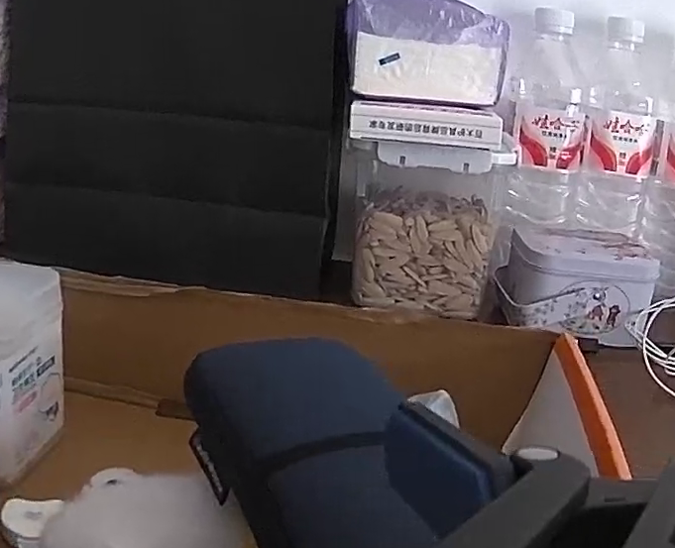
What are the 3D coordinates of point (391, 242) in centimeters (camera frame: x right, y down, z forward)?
(3.8, -2.2, 51.7)

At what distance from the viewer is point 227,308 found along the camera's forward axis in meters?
0.346

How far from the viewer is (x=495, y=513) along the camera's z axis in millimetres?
82

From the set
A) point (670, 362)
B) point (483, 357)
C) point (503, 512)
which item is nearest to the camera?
point (503, 512)

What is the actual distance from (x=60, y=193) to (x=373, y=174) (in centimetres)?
24.2

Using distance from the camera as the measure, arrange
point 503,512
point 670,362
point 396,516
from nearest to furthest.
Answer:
point 503,512
point 396,516
point 670,362

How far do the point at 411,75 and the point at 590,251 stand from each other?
0.587 feet

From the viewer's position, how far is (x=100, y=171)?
0.532 metres

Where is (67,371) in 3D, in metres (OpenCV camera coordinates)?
(-0.141, 0.053, 0.371)

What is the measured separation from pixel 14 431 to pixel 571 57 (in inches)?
19.08

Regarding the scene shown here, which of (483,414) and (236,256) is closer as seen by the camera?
(483,414)

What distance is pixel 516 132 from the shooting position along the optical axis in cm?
56.1

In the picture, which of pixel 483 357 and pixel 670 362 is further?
pixel 670 362

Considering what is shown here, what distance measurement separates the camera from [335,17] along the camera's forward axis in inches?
18.59

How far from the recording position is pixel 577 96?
21.79 inches

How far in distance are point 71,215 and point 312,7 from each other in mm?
245

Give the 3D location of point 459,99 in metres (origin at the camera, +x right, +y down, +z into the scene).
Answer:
(0.083, -0.112, 0.472)

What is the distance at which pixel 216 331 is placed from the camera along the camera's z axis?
13.82 inches

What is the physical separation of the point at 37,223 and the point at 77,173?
0.188ft

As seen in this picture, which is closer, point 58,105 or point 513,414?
point 513,414

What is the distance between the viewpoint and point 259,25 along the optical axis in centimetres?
48.4

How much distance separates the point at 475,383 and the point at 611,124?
0.303 m

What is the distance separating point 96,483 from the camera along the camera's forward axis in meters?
0.236
